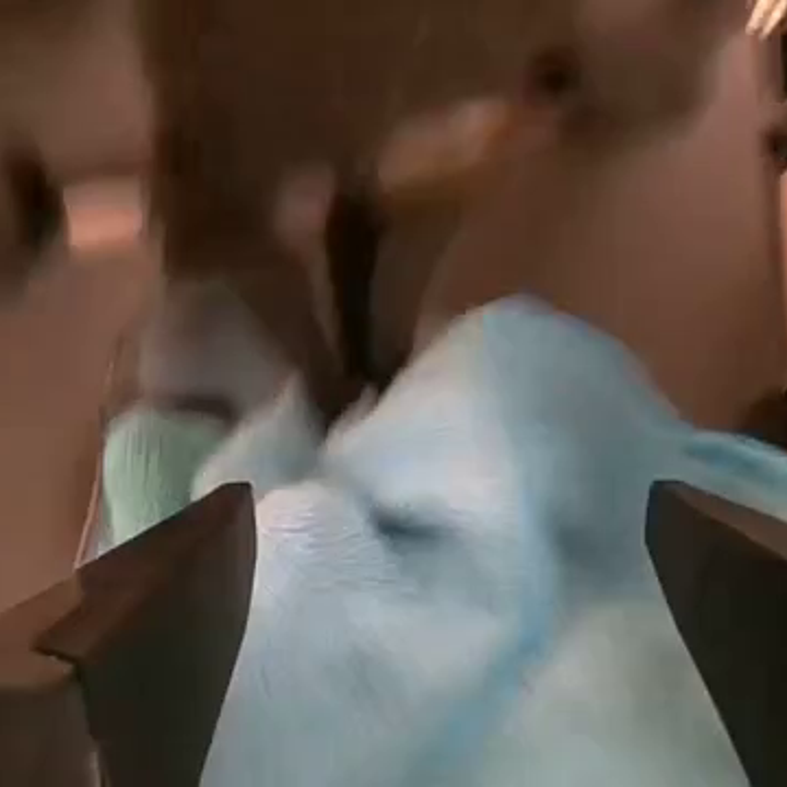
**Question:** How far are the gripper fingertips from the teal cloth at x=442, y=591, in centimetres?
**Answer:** 4.3 cm in a straight line.

